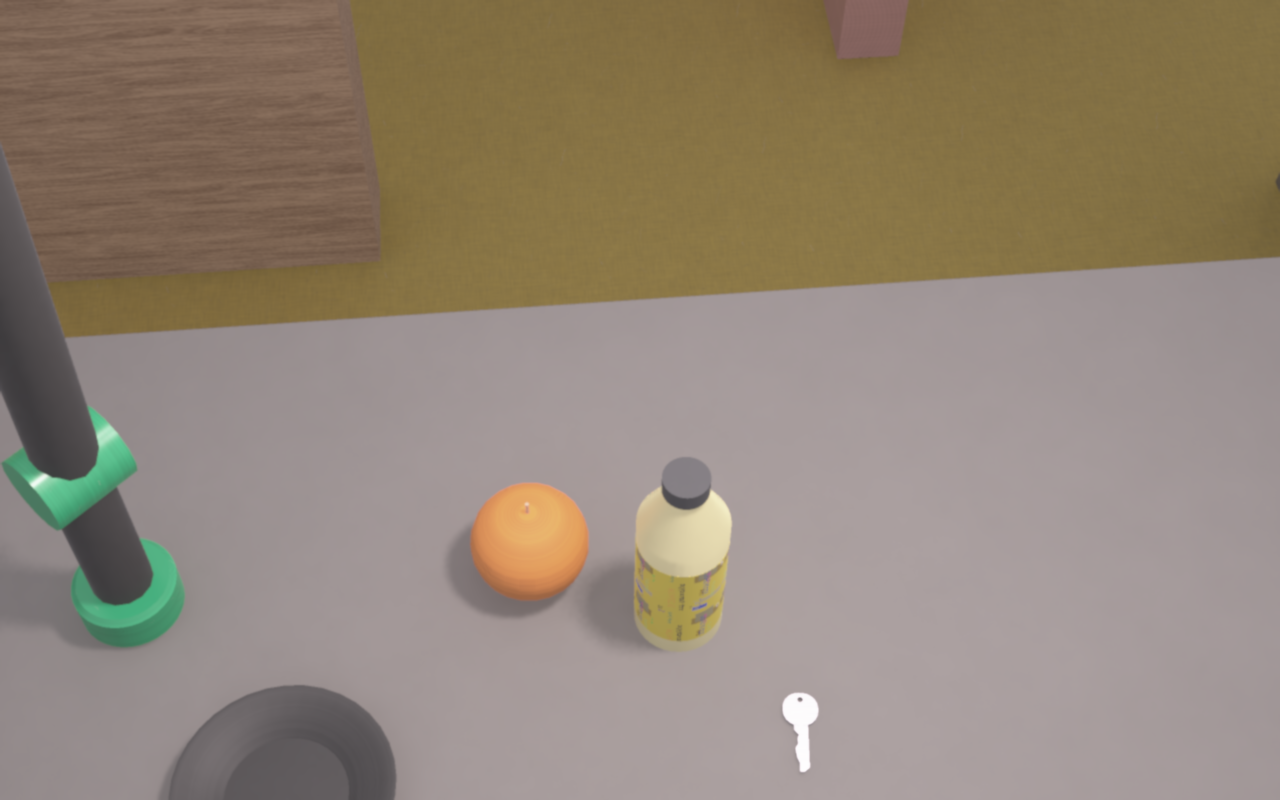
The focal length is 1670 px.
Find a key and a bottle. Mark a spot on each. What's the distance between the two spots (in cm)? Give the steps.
Key: pixel (800, 723), depth ≈ 109.2 cm
Bottle: pixel (681, 558), depth ≈ 103.0 cm
Difference in the image plane ≈ 13.8 cm
Depth difference = 109.2 - 103.0 = 6.2 cm
Distance = √(difference in the image plane² + depth difference²) = √(13.8² + 6.2²) = 15.1 cm
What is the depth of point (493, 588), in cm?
112.1
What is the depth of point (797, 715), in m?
1.09
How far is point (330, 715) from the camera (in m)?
1.08
